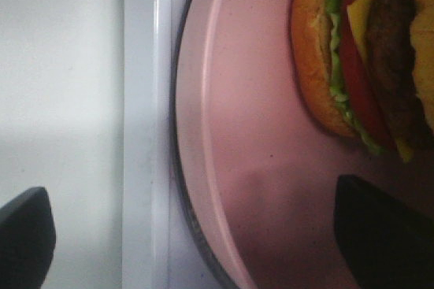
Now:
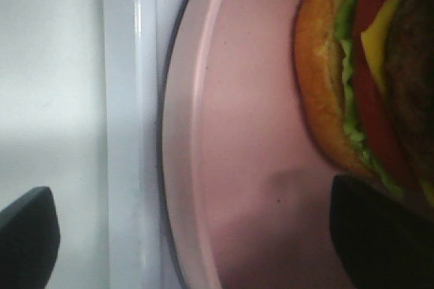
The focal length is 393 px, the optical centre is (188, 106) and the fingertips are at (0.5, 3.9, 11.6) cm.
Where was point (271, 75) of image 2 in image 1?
[269, 46]
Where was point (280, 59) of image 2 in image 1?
[278, 32]
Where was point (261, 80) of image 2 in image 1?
[261, 49]
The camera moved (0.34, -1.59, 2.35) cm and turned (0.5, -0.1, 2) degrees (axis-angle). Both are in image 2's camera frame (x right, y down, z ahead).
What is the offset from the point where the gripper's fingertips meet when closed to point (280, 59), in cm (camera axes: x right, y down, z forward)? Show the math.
In image 1: (278, 32)
Lens distortion: small
Without the rotation = (278, 32) rotated by (-0.5, 0.1, -2) degrees = (276, 32)
Parallax in y = 32 - 59 = -27 px
Pixels from centre = 32 - 106 = -74 px
Depth = (focal length * move down - pixels from centre * move ahead) / parallax = (393 * (-1.59) - (-74) * 2.35) / (-27) = (-624.87 - (-173.9)) / (-27) = -450.97 / (-27) = 16.7 cm
Right of the camera = (x - centre x) * depth / focal length = (280 - 188) * 16.7 / 393 = 3.9 cm
Down from the camera = (y - centre y) * depth / focal length = (59 - 106) * 16.7 / 393 = -2.0 cm
Offset = (right, down, depth) - fingertips = (3.9, -2.0, 16.7) - (0.5, 3.9, 11.6) = (3.4, -5.9, 5.1) cm
Would closing now pinch that exact spot? no
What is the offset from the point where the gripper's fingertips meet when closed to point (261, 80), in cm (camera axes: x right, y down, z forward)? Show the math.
In image 1: (261, 49)
Lens distortion: small
Without the rotation = (261, 49) rotated by (-0.5, 0.1, -2) degrees = (260, 50)
Parallax in y = 50 - 80 = -30 px
Pixels from centre = 50 - 106 = -56 px
Depth = (focal length * move down - pixels from centre * move ahead) / parallax = (393 * (-1.59) - (-56) * 2.35) / (-30) = (-624.87 - (-131.6)) / (-30) = -493.27 / (-30) = 16.4 cm
Right of the camera = (x - centre x) * depth / focal length = (261 - 188) * 16.4 / 393 = 3.0 cm
Down from the camera = (y - centre y) * depth / focal length = (80 - 106) * 16.4 / 393 = -1.1 cm
Offset = (right, down, depth) - fingertips = (3.0, -1.1, 16.4) - (0.5, 3.9, 11.6) = (2.5, -5.0, 4.8) cm
Would closing now pinch that exact spot? no
